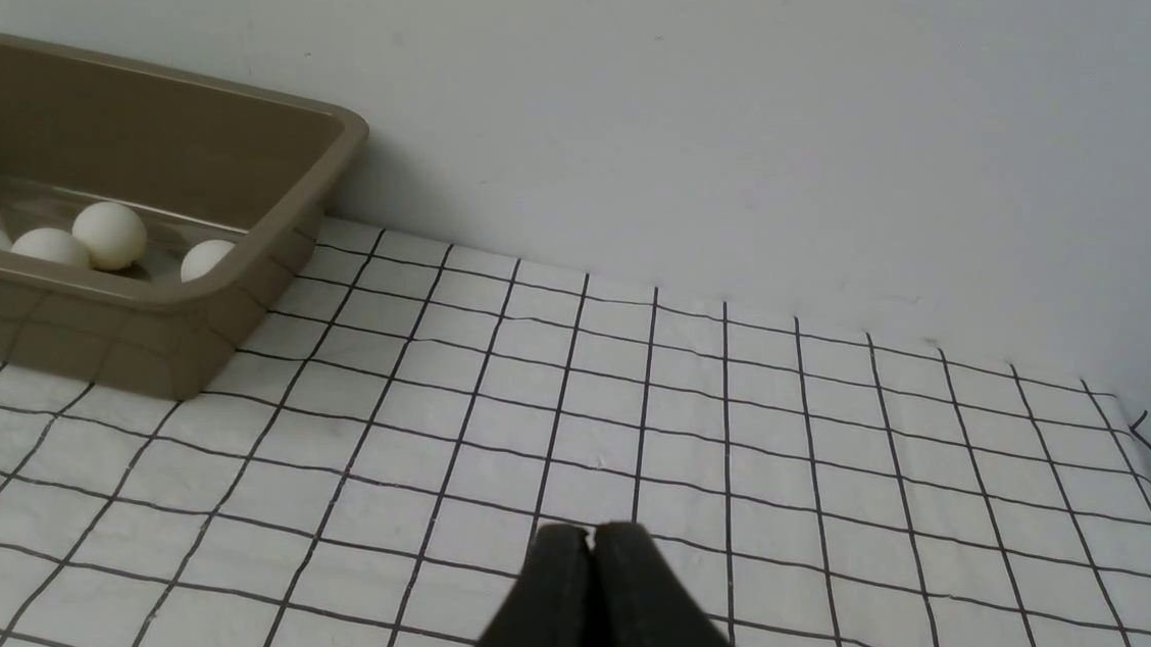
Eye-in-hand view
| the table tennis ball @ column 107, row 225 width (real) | 3.5 centimetres |
